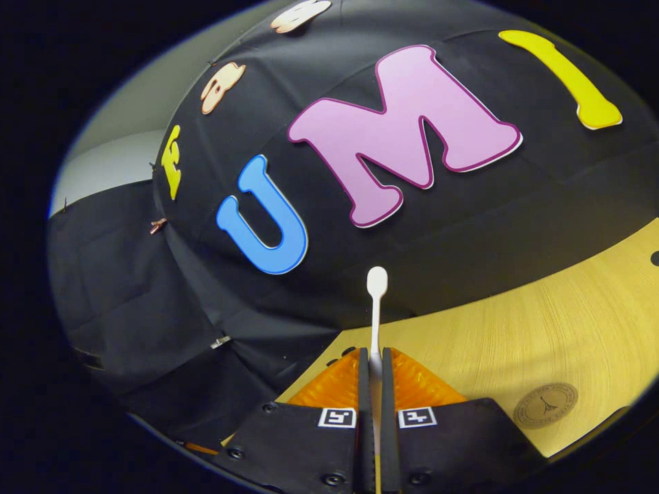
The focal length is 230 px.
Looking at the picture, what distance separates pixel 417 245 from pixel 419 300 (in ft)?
0.587

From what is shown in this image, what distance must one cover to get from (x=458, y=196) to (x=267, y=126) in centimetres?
43.3

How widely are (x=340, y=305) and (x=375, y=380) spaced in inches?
21.19

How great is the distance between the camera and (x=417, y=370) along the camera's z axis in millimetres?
93

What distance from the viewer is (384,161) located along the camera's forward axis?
351mm

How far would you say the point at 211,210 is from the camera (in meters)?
0.653

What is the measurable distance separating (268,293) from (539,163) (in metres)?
0.839

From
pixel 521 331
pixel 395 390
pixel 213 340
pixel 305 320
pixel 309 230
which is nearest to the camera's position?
pixel 395 390

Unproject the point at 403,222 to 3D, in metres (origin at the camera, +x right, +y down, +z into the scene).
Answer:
(0.140, -0.053, 0.398)

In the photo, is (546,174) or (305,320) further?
(305,320)

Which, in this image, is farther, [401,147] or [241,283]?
[241,283]

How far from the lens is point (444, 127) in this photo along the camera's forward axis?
26.9cm

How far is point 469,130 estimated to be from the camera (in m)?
0.250

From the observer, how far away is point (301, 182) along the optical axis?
1.486 feet

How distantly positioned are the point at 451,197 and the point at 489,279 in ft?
0.735

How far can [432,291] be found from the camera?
1.500ft

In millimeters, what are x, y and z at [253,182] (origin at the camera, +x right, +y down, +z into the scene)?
(-196, -183, 515)

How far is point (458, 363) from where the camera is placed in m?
0.299

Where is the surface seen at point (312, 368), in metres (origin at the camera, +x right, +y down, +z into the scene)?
(-0.073, 0.456, 0.633)

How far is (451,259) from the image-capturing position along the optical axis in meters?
0.392

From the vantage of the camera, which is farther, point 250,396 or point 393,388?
point 250,396

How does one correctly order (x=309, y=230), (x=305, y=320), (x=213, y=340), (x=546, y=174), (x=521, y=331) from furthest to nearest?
(x=213, y=340) > (x=305, y=320) > (x=309, y=230) > (x=521, y=331) > (x=546, y=174)

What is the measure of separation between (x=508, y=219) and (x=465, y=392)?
0.348 m
